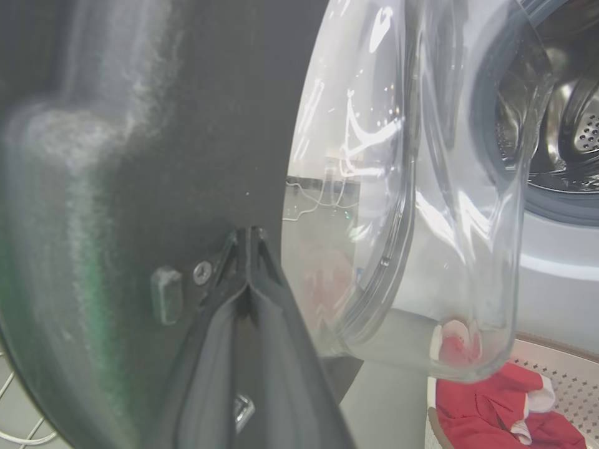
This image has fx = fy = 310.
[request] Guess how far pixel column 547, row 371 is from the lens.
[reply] approx. 50.7 cm
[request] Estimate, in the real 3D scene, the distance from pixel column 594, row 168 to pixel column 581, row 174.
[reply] approx. 1.6 cm
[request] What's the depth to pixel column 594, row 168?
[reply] approx. 44.6 cm
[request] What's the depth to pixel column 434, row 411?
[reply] approx. 41.1 cm
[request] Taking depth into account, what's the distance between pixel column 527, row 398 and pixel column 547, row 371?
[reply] approx. 5.9 cm
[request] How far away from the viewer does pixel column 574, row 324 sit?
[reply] approx. 53.2 cm
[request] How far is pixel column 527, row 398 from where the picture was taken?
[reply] approx. 48.4 cm
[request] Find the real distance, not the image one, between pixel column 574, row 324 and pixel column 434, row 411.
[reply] approx. 30.8 cm
